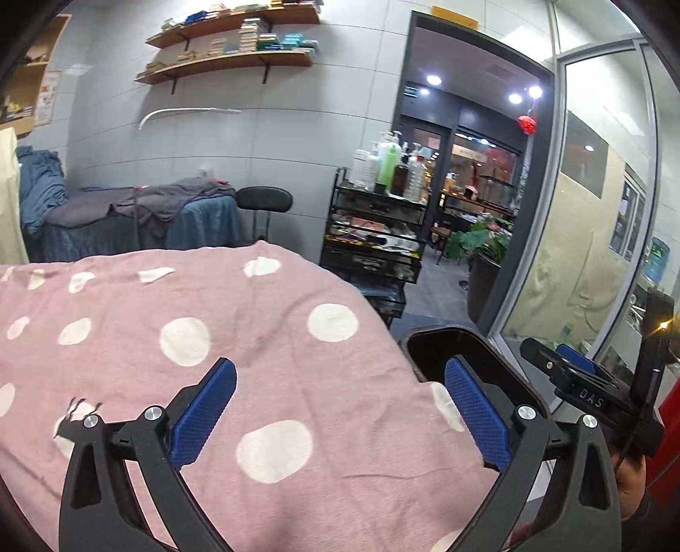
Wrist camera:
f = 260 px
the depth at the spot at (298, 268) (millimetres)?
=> 443
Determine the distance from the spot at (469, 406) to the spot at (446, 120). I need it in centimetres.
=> 476.0
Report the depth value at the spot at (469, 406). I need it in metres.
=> 0.084
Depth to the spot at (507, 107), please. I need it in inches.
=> 115.6
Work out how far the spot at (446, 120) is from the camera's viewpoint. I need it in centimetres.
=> 349.8
